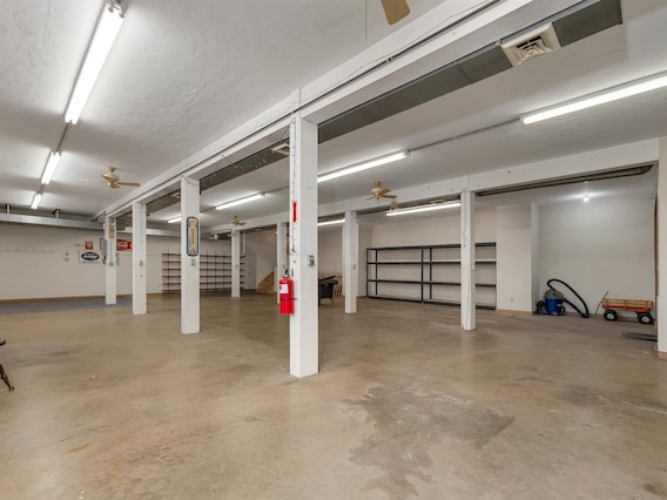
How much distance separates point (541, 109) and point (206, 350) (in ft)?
17.9

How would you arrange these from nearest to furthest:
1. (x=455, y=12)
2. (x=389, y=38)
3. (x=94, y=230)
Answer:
(x=455, y=12) < (x=389, y=38) < (x=94, y=230)

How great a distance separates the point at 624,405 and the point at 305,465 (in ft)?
9.64

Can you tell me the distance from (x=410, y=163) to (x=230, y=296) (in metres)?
10.5

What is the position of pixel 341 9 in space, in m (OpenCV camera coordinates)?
(0.06, -1.79, 2.43)

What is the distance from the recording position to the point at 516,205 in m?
8.76

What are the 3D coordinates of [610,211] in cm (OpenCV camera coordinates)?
(694, -96, 805)

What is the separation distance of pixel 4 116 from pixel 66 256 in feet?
33.4

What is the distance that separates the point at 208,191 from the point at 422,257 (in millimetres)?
7395

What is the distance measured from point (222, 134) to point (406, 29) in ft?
10.2

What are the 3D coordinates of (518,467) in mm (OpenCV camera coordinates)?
(1142, 1344, 1991)

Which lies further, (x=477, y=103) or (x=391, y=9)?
(x=477, y=103)

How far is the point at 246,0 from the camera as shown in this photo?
2.36m

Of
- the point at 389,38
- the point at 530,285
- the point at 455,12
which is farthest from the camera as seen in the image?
the point at 530,285

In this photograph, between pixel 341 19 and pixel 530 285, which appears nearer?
pixel 341 19

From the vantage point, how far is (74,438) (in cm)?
234

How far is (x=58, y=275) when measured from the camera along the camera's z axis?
1216cm

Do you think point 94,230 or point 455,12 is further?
point 94,230

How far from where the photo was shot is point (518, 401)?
2.96 meters

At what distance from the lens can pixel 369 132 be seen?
4.47 m

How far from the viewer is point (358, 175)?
21.9 feet

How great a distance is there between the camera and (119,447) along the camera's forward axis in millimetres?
2213

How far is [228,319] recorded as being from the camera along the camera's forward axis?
25.2ft
